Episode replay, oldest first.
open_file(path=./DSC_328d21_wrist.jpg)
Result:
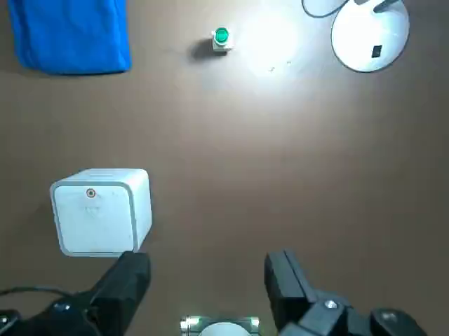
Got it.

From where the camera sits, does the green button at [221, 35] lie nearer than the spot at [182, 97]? yes
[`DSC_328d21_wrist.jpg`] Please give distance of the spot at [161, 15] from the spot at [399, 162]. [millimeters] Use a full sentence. The actual distance between the spot at [161, 15] and the spot at [399, 162] is close to 567mm.
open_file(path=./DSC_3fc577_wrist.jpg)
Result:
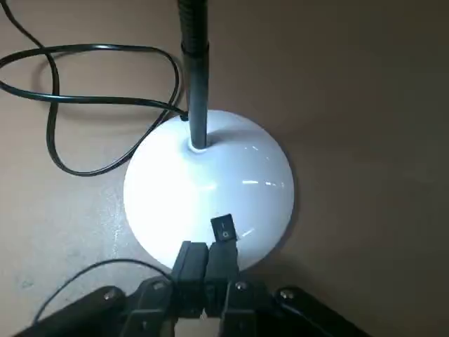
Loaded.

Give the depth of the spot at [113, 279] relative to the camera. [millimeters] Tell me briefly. The scene depth at the spot at [113, 279] is 208mm.
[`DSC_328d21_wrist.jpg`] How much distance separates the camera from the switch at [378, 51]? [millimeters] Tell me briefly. The depth of the switch at [378, 51] is 507mm.
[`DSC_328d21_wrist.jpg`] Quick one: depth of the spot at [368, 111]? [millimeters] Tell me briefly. Measured from the camera, the spot at [368, 111] is 547mm away.
